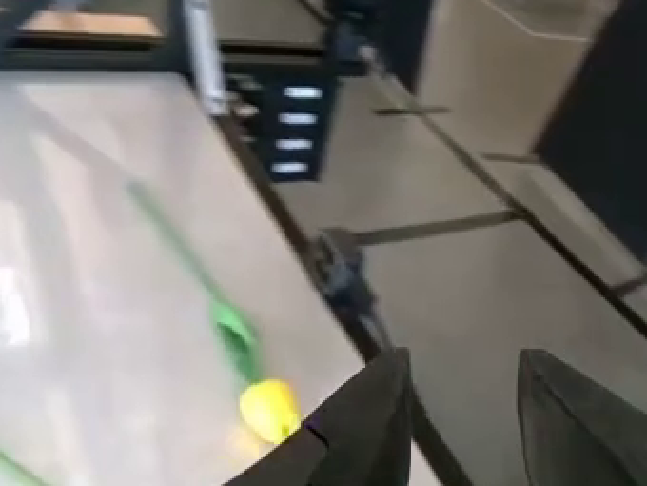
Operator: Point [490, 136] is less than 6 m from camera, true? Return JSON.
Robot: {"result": true}
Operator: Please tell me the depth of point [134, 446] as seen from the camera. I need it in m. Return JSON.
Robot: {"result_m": 0.41}
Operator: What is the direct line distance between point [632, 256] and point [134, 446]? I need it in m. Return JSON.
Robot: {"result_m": 2.27}
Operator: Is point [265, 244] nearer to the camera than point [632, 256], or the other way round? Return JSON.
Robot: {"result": "point [265, 244]"}
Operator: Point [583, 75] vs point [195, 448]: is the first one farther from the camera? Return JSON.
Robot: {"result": true}
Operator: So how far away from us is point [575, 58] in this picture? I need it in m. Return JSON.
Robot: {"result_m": 4.07}
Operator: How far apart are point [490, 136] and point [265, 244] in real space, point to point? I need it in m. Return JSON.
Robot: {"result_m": 2.46}
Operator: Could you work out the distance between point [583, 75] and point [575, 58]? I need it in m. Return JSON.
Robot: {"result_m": 1.90}
